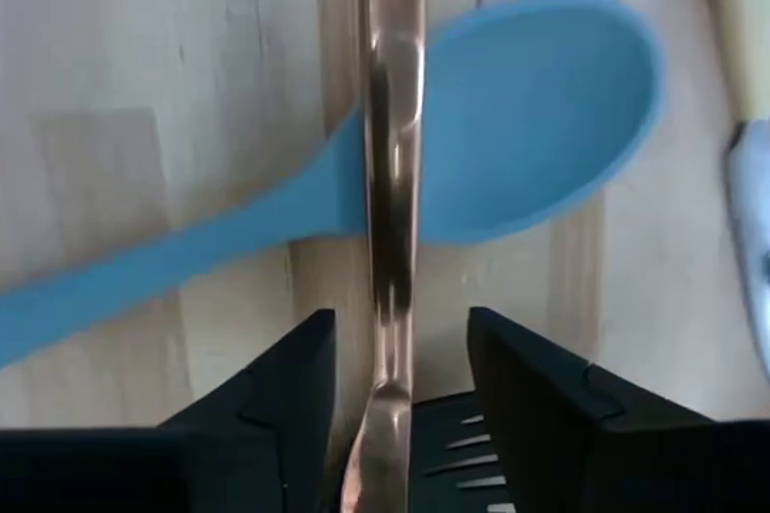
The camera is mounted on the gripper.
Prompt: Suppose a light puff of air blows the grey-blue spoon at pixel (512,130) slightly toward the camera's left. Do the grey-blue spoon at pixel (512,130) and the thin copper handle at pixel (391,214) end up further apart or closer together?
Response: closer together

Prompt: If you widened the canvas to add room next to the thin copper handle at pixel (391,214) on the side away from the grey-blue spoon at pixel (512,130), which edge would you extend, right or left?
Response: left

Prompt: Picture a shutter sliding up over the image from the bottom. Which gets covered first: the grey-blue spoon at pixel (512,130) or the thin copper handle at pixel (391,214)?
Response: the thin copper handle

